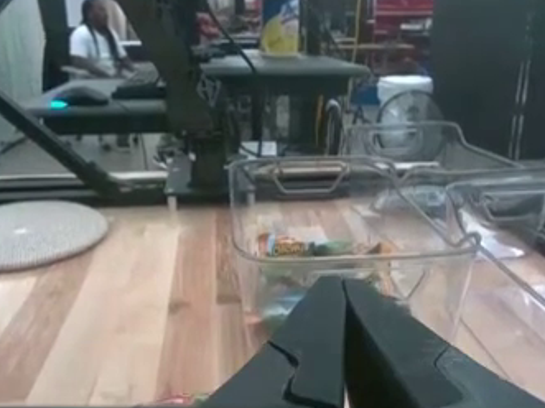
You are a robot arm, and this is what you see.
Between point (185,2) and point (481,89), which is nearer the lens? point (185,2)
Depth-wise, how much farther is point (544,97) than point (130,86) in centimeters? 229
Which is nearest the camera out of point (78,247) and point (112,147)? point (78,247)
What's the z-distance of point (486,15) from the camera in centimeters? 365
Say how far point (486,15) is from point (130,86). Measure in centimeters. 315
How far is point (481,89) located from point (78,247) in centimeters? 372
